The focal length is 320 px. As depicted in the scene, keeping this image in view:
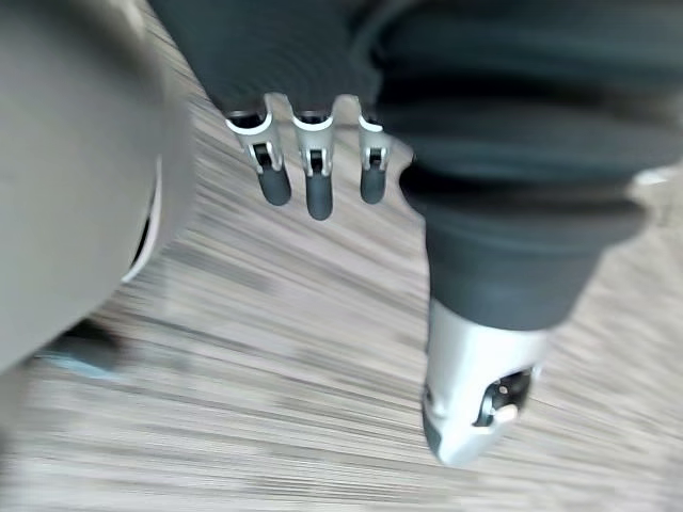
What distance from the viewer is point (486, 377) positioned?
3.76 inches

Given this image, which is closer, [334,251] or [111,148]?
[111,148]

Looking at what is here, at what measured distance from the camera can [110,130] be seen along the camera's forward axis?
0.14 m

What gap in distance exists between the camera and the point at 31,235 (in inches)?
4.76

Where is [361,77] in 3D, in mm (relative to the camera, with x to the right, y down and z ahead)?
(2, -36, 62)

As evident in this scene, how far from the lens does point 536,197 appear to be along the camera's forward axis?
0.06m

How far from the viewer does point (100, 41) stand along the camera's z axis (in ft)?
0.42

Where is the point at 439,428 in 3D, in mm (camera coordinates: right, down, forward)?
(33, 60, 118)

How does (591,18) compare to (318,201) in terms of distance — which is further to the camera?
(318,201)

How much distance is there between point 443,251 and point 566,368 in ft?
3.83

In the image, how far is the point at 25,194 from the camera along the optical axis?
11.4 cm

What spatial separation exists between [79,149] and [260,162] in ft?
0.23

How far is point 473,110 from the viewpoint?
0.05m

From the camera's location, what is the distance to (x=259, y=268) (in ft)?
1.84

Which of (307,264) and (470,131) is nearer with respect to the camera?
(470,131)

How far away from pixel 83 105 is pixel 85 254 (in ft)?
0.21

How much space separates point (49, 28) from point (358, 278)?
554 millimetres

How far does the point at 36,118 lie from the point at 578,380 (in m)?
1.32

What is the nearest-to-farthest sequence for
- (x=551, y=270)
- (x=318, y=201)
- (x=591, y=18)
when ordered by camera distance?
1. (x=591, y=18)
2. (x=551, y=270)
3. (x=318, y=201)

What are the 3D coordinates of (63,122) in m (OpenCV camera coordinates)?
(-0.106, -0.052, 0.120)

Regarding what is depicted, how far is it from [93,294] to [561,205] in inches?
7.85

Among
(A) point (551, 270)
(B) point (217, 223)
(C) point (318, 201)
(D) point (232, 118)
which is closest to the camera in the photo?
(A) point (551, 270)

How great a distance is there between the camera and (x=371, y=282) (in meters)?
0.65
